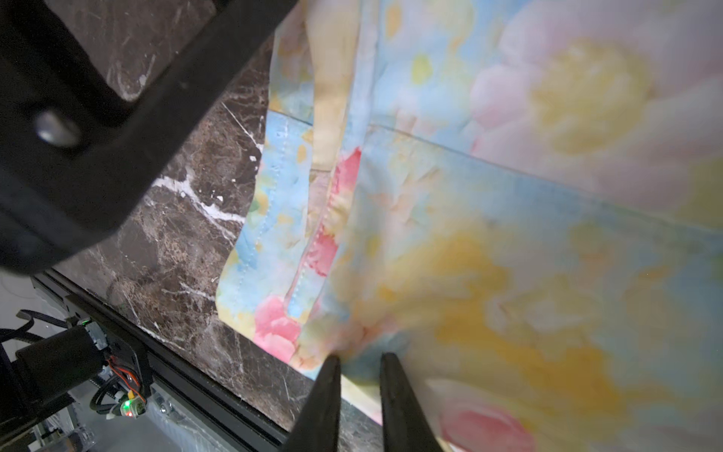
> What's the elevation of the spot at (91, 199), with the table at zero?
3.4 in
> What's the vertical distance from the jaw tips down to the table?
1.4 in
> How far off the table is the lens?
4.2 in
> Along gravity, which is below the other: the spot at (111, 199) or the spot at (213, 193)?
the spot at (213, 193)
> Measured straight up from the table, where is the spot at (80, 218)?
3.5 in
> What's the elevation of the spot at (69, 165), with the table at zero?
3.4 in
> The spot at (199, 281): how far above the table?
0.0 in
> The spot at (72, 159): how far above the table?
3.4 in
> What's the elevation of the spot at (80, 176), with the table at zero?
3.4 in
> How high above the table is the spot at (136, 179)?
3.1 in
